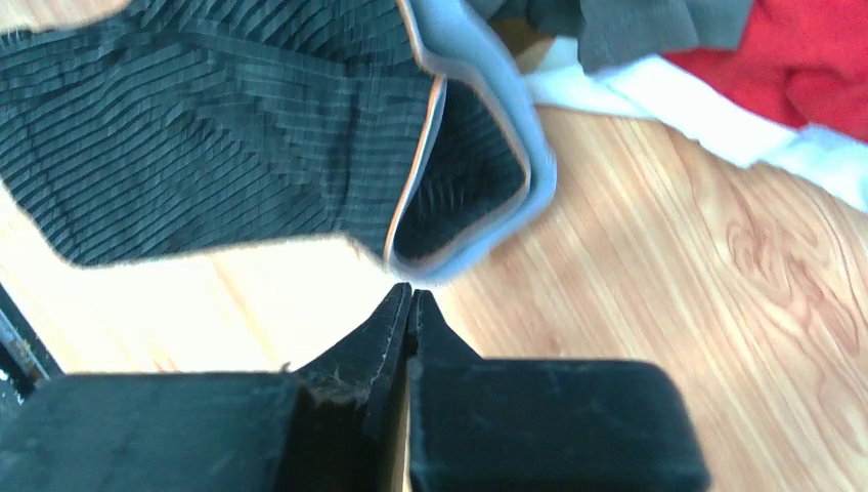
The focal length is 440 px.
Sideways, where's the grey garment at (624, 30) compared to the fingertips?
right 7.5 cm
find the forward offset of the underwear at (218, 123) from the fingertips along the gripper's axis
9.3 cm
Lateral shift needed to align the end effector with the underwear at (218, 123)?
left 9.4 cm
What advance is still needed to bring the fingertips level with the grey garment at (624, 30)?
7.7 cm
